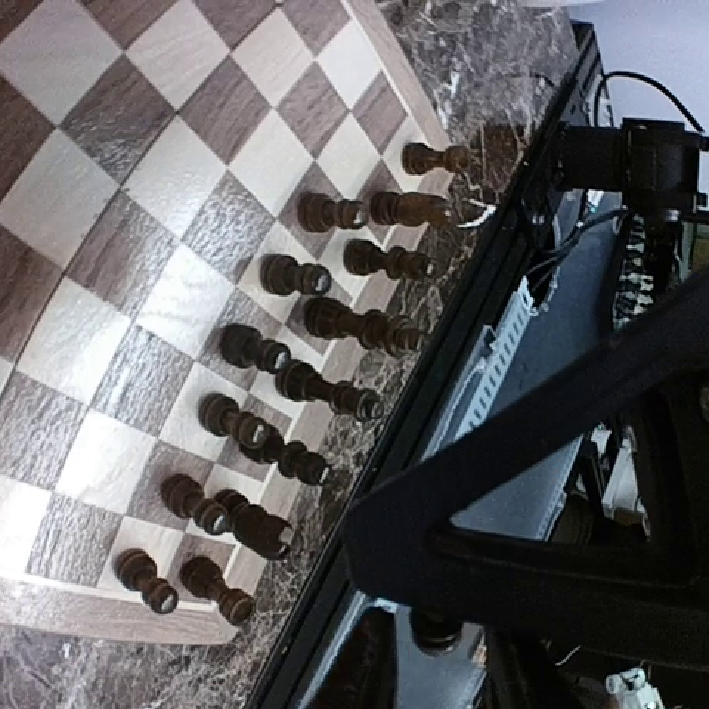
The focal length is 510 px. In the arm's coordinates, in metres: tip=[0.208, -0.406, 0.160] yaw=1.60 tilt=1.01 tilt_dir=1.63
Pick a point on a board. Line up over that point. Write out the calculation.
Board: pixel (152, 136)
Spot straight below the gripper: (142, 449)
Error right in the image ≈ 0.024 m
Error up in the image ≈ 0.100 m
Image right, in the arm's axes = (cos(yaw), sin(yaw)) = (cos(1.60), sin(1.60)) = (-0.029, 1.000)
Image up, in the arm's axes = (-sin(yaw), cos(yaw)) = (-1.000, -0.029)
Move = error right · image right + error up · image up = 0.024 · (-0.029, 1.000) + 0.100 · (-1.000, -0.029) = (-0.101, 0.021) m
Target = tip + move = (0.208, -0.406) + (-0.101, 0.021) = (0.107, -0.385) m
Distance to move = √((-0.101)² + 0.021²) = 0.103 m
Lined up before the move (within 0.02 m)? 0.103 ≥ 0.02, so no
